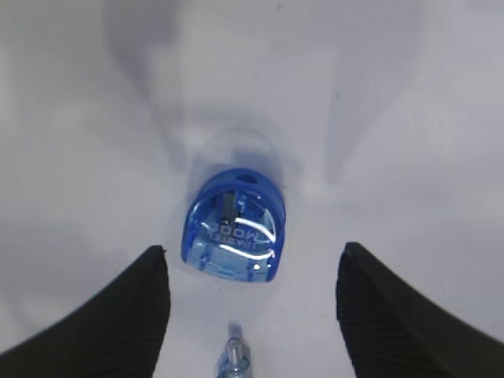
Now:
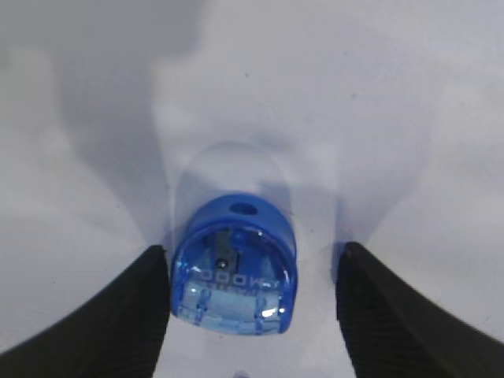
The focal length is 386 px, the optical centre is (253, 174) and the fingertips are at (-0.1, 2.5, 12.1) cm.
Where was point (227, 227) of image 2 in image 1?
[233, 190]
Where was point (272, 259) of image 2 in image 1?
[266, 219]
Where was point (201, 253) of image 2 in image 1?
[210, 211]
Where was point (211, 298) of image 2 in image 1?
[213, 251]
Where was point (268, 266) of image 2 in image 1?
[262, 224]
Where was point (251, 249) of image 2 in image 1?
[250, 209]
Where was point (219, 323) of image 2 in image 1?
[218, 271]
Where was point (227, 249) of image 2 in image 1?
[230, 209]
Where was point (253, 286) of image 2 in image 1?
[249, 238]
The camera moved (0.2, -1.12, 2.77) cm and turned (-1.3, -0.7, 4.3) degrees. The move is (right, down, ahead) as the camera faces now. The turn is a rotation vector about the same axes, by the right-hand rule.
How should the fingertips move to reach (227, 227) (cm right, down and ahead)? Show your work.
Match in image 1: (233, 190)
Lens distortion: small
With the camera's turn undone = (233, 190) rotated by (1.3, 0.7, -4.3) degrees = (239, 183)
Parallax in y = 183 - 227 = -44 px
Pixels from centre = 183 - 174 = 9 px
Depth = (focal length * move down - pixels from centre * move ahead) / parallax = (386 * (-1.12) - 9 * 2.77) / (-44) = (-432.32 - 24.93) / (-44) = -457.25 / (-44) = 10.4 cm
Right of the camera = (x - centre x) * depth / focal length = (227 - 253) * 10.4 / 386 = -0.7 cm
Down from the camera = (y - centre y) * depth / focal length = (227 - 174) * 10.4 / 386 = 1.4 cm
Offset = (right, down, depth) - fingertips = (-0.7, 1.4, 10.4) - (-0.1, 2.5, 12.1) = (-0.6, -1.1, -1.7) cm
Is that point where the fingertips would close? maybe
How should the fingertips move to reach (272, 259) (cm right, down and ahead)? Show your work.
Match in image 1: (266, 219)
Lens distortion: small
With the camera's turn undone = (266, 219) rotated by (1.3, 0.7, -4.3) degrees = (274, 209)
Parallax in y = 209 - 259 = -50 px
Pixels from centre = 209 - 174 = 35 px
Depth = (focal length * move down - pixels from centre * move ahead) / parallax = (386 * (-1.12) - 35 * 2.77) / (-50) = (-432.32 - 96.95) / (-50) = -529.27 / (-50) = 10.6 cm
Right of the camera = (x - centre x) * depth / focal length = (272 - 253) * 10.6 / 386 = 0.5 cm
Down from the camera = (y - centre y) * depth / focal length = (259 - 174) * 10.6 / 386 = 2.3 cm
Offset = (right, down, depth) - fingertips = (0.5, 2.3, 10.6) - (-0.1, 2.5, 12.1) = (0.6, -0.2, -1.5) cm
Is that point where the fingertips would close? yes
